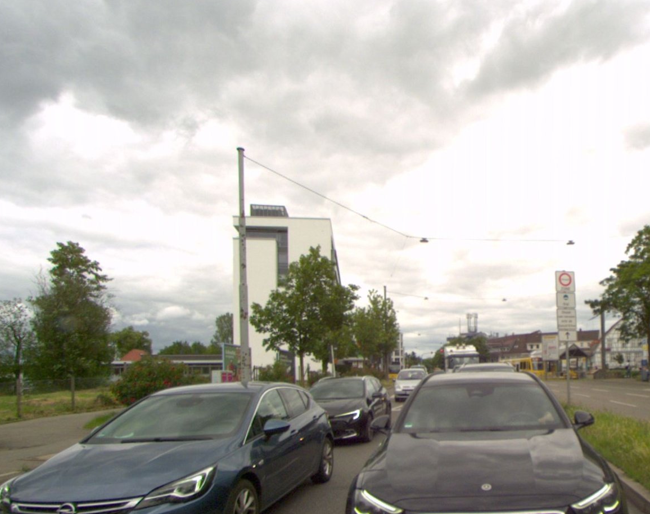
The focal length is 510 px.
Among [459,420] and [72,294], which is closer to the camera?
[459,420]

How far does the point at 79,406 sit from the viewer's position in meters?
22.8

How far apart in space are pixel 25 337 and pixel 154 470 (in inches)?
2134

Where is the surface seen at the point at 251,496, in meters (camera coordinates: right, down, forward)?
(-0.67, 2.19, 4.77)

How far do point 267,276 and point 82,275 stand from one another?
80.0 ft

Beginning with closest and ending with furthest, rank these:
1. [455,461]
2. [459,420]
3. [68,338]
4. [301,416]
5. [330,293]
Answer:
1. [455,461]
2. [459,420]
3. [301,416]
4. [330,293]
5. [68,338]

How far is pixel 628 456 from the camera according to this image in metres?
5.87

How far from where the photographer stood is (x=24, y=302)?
2169 inches

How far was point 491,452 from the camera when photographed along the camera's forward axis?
373cm

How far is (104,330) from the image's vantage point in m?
61.9

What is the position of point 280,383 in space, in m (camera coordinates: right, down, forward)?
(-1.95, 5.87, 24.98)

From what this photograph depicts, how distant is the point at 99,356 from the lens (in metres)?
56.9

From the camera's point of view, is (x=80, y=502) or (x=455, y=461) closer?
(x=455, y=461)

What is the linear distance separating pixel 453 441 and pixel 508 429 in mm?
630

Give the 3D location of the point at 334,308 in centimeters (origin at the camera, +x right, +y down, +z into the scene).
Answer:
(70, 281, 2952)

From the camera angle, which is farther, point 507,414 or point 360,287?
point 360,287

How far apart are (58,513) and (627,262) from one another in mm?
45703

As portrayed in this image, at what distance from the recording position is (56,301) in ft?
183

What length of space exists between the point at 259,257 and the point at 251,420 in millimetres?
76494

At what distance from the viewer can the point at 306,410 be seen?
702 centimetres

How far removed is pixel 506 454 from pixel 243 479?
2.37 metres

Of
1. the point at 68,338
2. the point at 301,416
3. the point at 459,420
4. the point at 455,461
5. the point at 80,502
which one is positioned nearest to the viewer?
the point at 455,461

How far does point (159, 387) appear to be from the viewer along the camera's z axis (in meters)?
16.9
